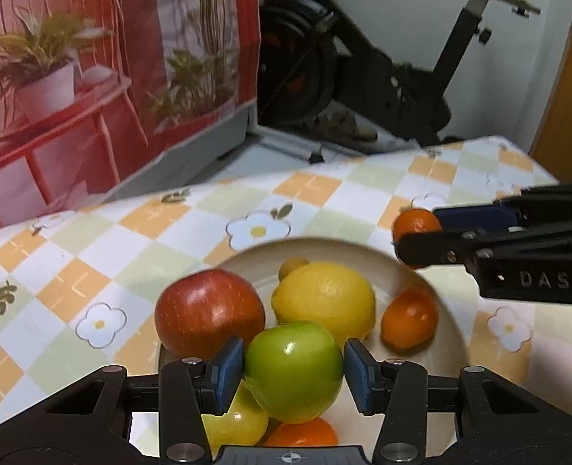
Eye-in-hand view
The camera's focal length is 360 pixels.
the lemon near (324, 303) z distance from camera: 205 mm.
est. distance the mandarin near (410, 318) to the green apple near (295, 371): 115 mm.
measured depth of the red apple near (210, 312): 185 mm.
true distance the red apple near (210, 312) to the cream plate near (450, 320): 158 mm.
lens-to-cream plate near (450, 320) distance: 224 mm.
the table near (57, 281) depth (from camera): 278 mm.
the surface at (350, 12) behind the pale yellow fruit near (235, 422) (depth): 1058 mm.
